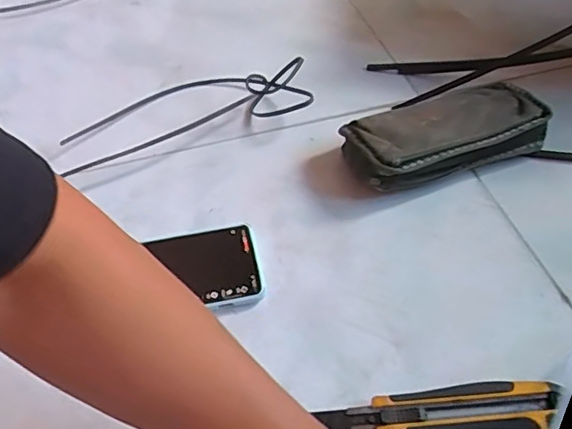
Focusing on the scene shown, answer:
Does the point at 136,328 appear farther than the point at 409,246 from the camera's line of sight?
No

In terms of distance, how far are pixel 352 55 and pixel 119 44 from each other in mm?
277

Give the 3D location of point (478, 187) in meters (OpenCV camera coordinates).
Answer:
(0.181, -0.025, 0.536)

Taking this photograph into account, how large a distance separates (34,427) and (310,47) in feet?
1.589

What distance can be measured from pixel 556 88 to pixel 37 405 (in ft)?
1.927

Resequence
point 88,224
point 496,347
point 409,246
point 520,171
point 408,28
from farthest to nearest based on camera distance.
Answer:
point 408,28, point 520,171, point 409,246, point 496,347, point 88,224

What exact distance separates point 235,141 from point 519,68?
31.8 cm

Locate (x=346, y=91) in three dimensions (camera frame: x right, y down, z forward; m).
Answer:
(0.067, -0.135, 0.625)

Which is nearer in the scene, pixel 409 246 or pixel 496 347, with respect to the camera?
pixel 496 347

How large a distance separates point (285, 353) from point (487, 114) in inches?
11.68

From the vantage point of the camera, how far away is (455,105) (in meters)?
0.556

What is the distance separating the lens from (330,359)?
43.3cm

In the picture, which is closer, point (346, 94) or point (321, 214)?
point (321, 214)

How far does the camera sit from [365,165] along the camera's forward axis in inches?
20.06

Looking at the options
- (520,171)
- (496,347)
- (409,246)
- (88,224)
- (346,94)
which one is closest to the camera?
(88,224)

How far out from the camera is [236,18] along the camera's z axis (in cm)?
70.6

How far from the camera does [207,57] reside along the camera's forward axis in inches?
26.00

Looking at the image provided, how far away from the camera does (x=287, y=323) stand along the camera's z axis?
45.1cm

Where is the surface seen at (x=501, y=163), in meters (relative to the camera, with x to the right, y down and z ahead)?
(0.206, -0.049, 0.544)

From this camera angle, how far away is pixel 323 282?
47.6cm

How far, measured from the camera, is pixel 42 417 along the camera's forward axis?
40.1 centimetres

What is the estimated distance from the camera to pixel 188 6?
2.387 ft

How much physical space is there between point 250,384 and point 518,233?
0.310m
